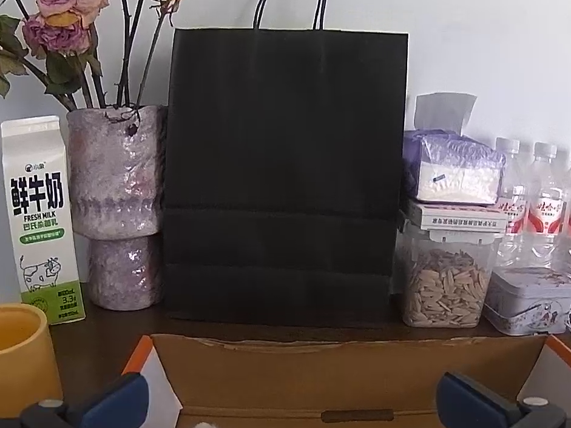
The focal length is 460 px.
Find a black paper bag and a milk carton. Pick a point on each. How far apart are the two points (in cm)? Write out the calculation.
Black paper bag: pixel (284, 175), depth ~ 47.5 cm
Milk carton: pixel (42, 217), depth ~ 43.4 cm
Offset across the image ~ 26.5 cm
Depth offset = 47.5 - 43.4 = 4.1 cm
Distance = sqrt(offset across the image**2 + depth offset**2) = sqrt(26.5**2 + 4.1**2) = 26.8 cm
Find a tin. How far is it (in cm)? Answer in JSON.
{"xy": [530, 299], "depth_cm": 48.5}
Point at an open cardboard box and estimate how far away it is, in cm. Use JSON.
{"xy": [345, 375], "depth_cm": 34.0}
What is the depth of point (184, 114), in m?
0.459
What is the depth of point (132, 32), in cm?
39.7
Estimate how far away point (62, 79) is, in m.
0.431
